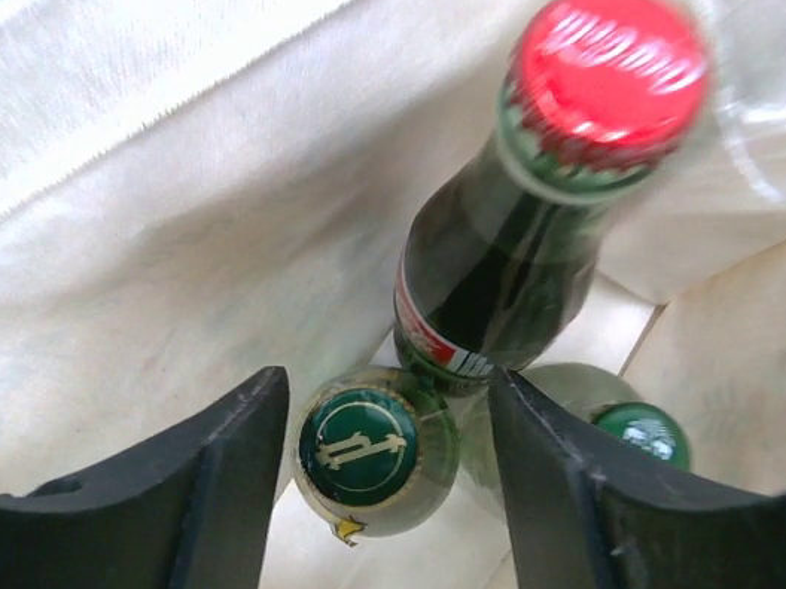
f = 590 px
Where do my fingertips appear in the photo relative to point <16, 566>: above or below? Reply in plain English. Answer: The fingertips appear above point <16, 566> in the photo.
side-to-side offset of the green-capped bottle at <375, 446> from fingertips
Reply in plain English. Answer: Approximately 0.002m left.
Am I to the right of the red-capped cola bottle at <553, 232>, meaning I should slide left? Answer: no
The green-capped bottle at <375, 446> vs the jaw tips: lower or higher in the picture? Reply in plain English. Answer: The green-capped bottle at <375, 446> is lower in the picture.
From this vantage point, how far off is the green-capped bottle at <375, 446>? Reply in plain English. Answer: 0.125m.
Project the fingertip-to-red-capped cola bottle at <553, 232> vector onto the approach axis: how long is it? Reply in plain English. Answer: Around 0.006m to go.
